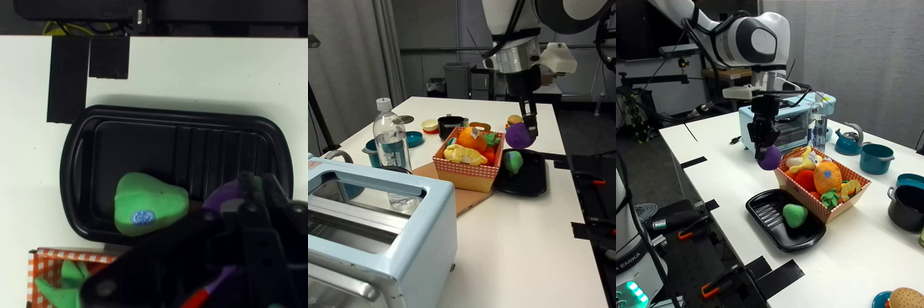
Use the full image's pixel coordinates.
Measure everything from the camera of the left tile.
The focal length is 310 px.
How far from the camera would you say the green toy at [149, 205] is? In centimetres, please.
31.5

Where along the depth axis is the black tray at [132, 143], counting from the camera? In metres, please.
0.383

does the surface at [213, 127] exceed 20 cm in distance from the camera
yes

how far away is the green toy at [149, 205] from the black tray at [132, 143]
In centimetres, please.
9.6

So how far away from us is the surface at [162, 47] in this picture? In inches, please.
14.6

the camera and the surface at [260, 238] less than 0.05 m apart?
no

